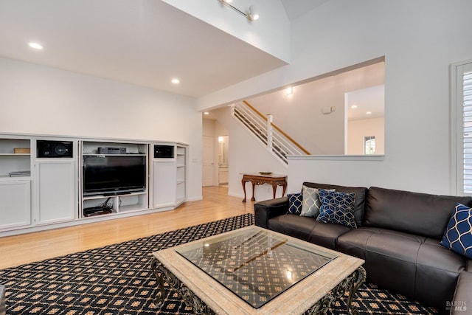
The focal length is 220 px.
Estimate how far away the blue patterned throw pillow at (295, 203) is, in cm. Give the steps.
Edges: (294, 193), (294, 214)
Real size ≈ 28.9 cm
Size in pixels = 214 - 193 = 21 px
Depth = focal length · real size / size in pixels = 220 · 28.9 / 21 = 302.8 cm
